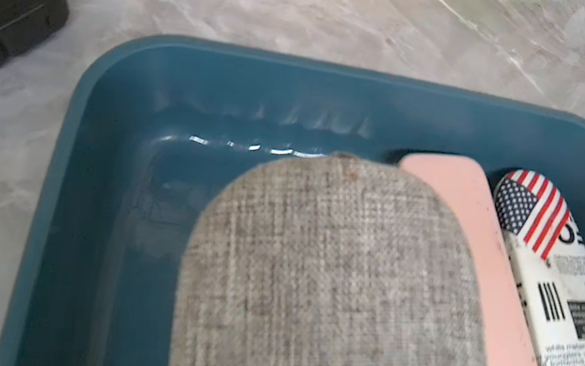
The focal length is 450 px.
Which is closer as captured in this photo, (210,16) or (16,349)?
(16,349)

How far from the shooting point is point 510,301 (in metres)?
0.27

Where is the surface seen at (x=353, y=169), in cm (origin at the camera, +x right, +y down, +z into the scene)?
(1.2, -0.2, 8.4)

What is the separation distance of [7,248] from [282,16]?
0.835 ft

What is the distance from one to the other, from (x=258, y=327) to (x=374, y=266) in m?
0.02

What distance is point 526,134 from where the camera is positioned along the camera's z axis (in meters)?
0.31

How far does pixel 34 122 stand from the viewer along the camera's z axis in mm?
303

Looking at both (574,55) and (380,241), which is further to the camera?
(574,55)

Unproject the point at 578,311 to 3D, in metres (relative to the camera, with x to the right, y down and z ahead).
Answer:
(0.184, 0.077, 0.274)

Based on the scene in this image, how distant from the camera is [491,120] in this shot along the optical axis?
0.30m

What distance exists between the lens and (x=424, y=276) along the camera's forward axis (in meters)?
0.08

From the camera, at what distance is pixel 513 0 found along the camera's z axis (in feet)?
1.54

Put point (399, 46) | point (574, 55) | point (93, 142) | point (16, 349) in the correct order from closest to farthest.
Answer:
point (16, 349) < point (93, 142) < point (399, 46) < point (574, 55)

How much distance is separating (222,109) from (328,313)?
233 millimetres

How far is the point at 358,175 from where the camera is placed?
0.08 meters

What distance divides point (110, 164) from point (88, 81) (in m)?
0.05

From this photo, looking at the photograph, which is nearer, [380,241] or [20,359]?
[380,241]

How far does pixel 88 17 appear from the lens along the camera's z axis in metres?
0.35

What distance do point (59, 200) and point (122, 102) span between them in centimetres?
7.4

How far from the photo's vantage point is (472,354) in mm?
77

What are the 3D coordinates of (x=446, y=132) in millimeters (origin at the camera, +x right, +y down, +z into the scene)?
(108, -32, 310)

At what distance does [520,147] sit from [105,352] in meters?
0.29

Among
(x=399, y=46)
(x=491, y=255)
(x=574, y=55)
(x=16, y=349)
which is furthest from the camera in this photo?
(x=574, y=55)
